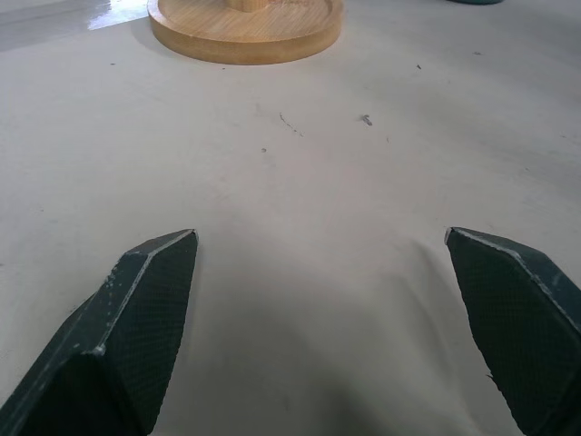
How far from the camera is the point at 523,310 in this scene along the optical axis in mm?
69

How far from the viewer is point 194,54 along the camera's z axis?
20.0cm

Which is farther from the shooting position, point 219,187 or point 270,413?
point 219,187

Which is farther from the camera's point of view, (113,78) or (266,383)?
(113,78)

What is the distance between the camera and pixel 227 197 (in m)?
0.129

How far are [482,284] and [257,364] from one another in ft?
0.192

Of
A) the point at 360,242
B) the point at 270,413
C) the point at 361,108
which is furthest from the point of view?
the point at 361,108

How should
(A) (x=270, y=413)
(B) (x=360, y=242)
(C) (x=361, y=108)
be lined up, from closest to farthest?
(A) (x=270, y=413) < (B) (x=360, y=242) < (C) (x=361, y=108)

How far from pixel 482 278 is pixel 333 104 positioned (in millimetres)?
115

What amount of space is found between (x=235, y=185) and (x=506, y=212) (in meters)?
0.099

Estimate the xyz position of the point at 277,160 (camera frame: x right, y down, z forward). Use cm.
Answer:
(-0.5, -2.4, 14.3)

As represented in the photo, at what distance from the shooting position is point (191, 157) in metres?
0.143

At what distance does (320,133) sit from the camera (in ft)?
0.512

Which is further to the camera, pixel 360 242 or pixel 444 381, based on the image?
pixel 360 242

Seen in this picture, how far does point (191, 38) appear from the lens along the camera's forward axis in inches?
7.63

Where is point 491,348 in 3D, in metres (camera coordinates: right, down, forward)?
(0.045, 0.029, 0.079)

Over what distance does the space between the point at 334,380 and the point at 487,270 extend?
0.046m

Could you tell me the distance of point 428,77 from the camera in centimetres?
19.2

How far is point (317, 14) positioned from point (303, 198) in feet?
0.481

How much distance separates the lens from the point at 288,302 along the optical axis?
103 millimetres

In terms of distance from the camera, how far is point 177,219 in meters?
0.121

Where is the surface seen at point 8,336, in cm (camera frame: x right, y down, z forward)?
(-7.5, 3.1, 9.4)

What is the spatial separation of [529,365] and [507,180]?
9.4cm
